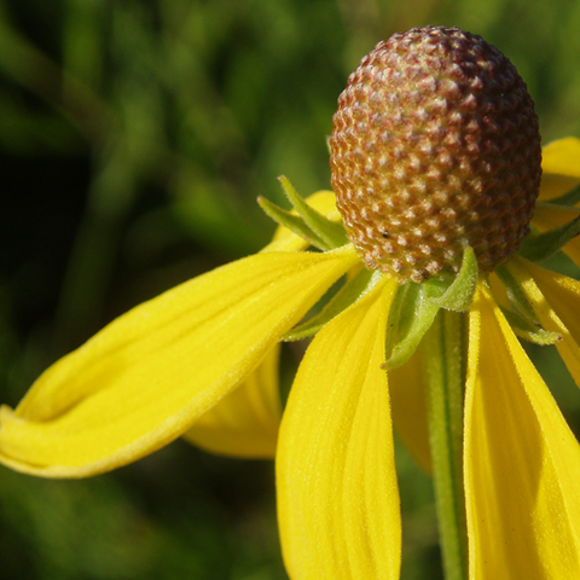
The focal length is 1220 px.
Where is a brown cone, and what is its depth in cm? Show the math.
Pixel: (434, 154)
Opposite edges: (429, 277), (439, 28)
Apparent span = √((439 − 429)² + (277 − 28)²) = 249 px
True span ≈ 1.5 cm
Depth = focal length × true span ÷ apparent span = 1220 × 1.5 ÷ 249 = 7.3 cm
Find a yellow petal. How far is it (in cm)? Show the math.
Pixel: (260, 387)
Opposite edges: (228, 454), (320, 191)
Apparent span = √((320 − 228)² + (454 − 191)²) = 279 px
True span ≈ 2.1 cm
Depth = focal length × true span ÷ apparent span = 1220 × 2.1 ÷ 279 = 9.2 cm
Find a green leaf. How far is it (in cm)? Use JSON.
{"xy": [336, 305], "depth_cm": 7.4}
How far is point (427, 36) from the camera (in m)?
0.07
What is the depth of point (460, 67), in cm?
7.1
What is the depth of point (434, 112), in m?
0.07
